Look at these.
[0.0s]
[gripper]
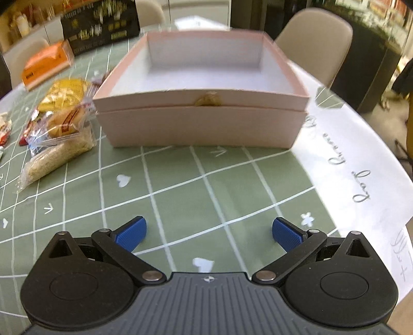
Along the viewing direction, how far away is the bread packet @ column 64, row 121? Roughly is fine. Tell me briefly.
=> I'd say 16 centimeters.
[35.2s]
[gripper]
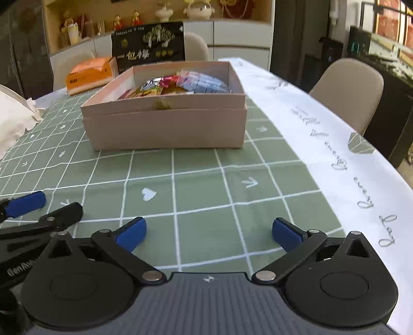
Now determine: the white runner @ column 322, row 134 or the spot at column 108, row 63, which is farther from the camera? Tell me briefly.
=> Farther: the spot at column 108, row 63
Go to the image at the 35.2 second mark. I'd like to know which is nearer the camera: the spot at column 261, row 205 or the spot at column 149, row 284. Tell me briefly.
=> The spot at column 149, row 284 is nearer the lens.
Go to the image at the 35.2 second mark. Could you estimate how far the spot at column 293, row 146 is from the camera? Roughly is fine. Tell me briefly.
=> About 23 centimeters.
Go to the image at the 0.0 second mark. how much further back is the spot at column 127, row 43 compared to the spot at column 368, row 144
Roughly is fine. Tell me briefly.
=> Depth difference is 20 centimeters.
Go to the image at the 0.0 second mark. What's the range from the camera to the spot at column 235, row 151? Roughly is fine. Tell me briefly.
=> Estimated at 19 centimeters.
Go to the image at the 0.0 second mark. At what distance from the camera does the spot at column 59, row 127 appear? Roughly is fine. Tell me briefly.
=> 16 centimeters or so.
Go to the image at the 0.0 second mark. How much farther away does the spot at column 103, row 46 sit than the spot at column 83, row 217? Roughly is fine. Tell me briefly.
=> 25 centimeters more distance.
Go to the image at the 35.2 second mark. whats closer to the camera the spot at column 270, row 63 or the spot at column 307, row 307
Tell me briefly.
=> The spot at column 307, row 307 is in front.
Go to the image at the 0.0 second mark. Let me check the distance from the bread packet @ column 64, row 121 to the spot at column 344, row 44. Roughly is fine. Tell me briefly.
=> I'd say 86 centimeters.
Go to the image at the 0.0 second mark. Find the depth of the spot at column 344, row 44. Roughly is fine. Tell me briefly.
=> About 47 centimeters.
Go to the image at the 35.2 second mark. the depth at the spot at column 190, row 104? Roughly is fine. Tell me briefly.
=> The depth is 19 centimeters.
